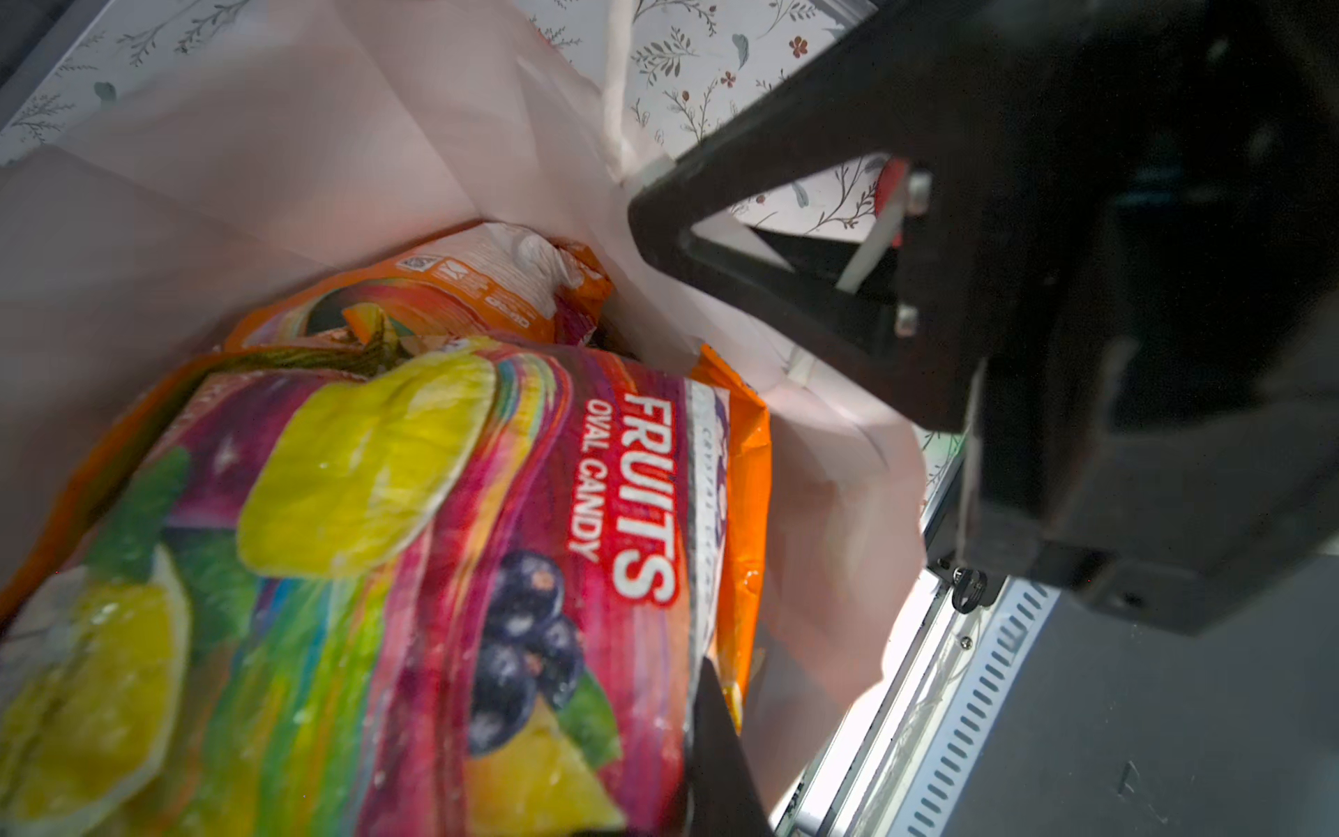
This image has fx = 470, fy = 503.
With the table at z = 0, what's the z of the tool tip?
25.9cm.
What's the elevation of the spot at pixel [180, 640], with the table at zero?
28.9cm.
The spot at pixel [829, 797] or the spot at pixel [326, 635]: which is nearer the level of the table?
The spot at pixel [829, 797].
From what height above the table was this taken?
35.7cm.
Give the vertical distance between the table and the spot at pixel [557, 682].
28.9cm.
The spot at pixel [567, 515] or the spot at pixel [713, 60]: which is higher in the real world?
The spot at pixel [567, 515].
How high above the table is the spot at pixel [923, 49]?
30.8cm.
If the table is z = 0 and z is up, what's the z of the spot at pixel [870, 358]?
27.0cm.
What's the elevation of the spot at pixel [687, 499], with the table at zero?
27.1cm.
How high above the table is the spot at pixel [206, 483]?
28.0cm.
